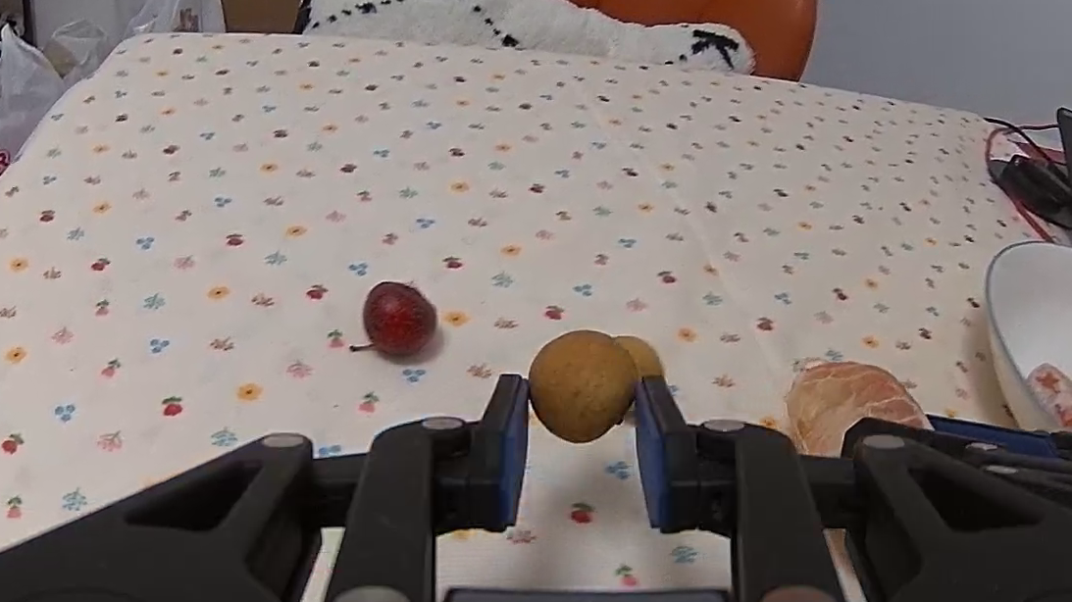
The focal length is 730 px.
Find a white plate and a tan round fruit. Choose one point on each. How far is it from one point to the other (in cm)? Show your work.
White plate: pixel (1053, 301), depth ≈ 32.6 cm
Tan round fruit: pixel (580, 376), depth ≈ 15.3 cm
Gap across the image ≈ 24.7 cm
Depth gap = 32.6 - 15.3 = 17.3 cm
Total distance = √(gap across the image² + depth gap²) = √(24.7² + 17.3²) = 30.2 cm
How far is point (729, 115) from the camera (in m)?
0.47
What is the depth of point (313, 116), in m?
0.35
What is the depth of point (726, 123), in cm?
45.8
